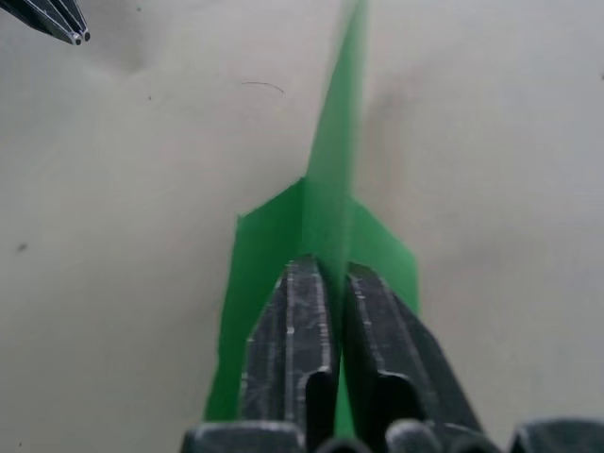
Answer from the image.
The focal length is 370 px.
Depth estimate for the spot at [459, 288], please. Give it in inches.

4.6

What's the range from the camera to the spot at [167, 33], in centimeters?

15.5

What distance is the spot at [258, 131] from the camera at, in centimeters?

14.1

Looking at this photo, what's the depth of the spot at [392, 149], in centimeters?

13.3

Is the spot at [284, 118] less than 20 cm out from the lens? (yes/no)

yes

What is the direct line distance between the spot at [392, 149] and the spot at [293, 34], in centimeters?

6.5

